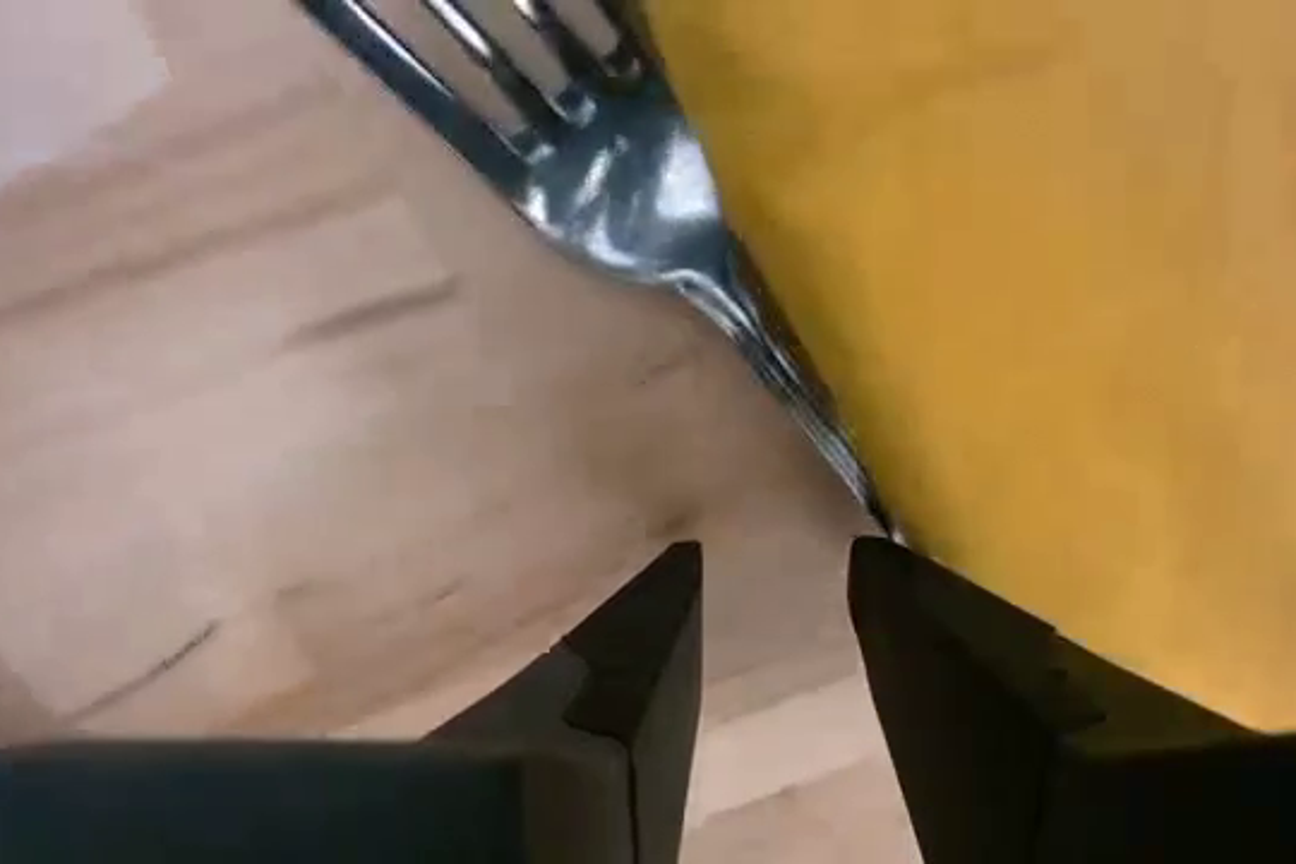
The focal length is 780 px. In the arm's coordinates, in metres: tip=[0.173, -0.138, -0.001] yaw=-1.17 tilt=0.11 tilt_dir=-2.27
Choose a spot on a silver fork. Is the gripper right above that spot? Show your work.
Silver fork: pixel (598, 169)
Going straight down, the gripper lands at: (777, 559)
Gap right in the picture ~ -0.023 m
Gap up in the picture ~ 0.054 m
Picture right, in the arm's axes = (cos(yaw), sin(yaw)) = (cos(-1.17), sin(-1.17)) = (0.390, -0.921)
Picture up, in the arm's axes = (-sin(yaw), cos(yaw)) = (0.921, 0.390)
Move = gap right * picture right + gap up * picture up = -0.023 * (0.390, -0.921) + 0.054 * (0.921, 0.390) = (0.041, 0.042) m
Target = tip + move = (0.173, -0.138) + (0.041, 0.042) = (0.214, -0.096) m
Length of the move = sqrt(0.041**2 + 0.042**2) = 0.059 m
Lined up (within 0.02 m)? 0.059 >= 0.02, so no
